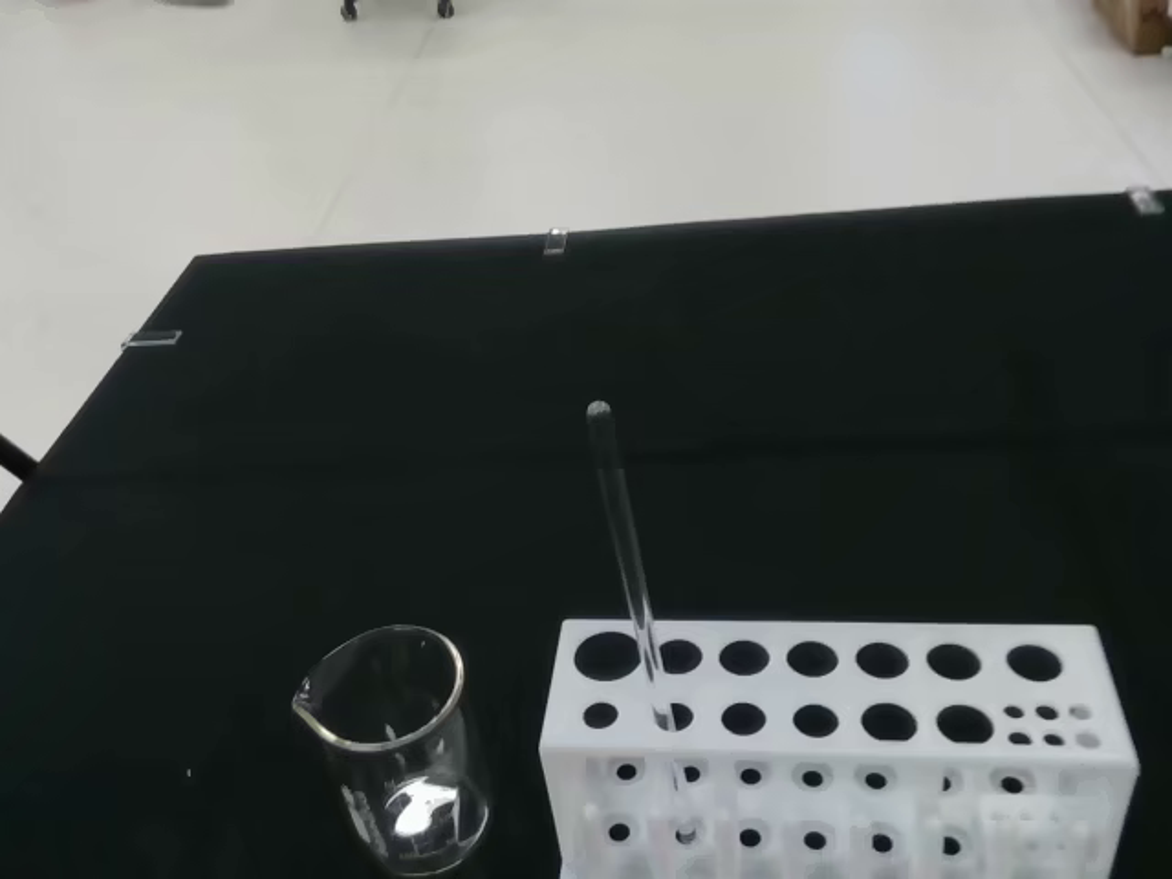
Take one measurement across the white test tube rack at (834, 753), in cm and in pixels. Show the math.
Actual size ≈ 22.7 cm
Edge pixels: (539, 748), (1134, 748)
Apparent size = 1134 - 539 = 595 px
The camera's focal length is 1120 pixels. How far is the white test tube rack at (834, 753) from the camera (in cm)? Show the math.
Depth = focal length · actual size / apparent size = 1120 · 22.7 / 595 = 42.7 cm
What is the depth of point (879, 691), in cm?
45.5
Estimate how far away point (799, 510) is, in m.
0.68
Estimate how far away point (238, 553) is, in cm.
69.8
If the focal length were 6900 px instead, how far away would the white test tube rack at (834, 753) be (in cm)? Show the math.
Depth = focal length · actual size / apparent size = 6900 · 22.7 / 595 = 263.2 cm
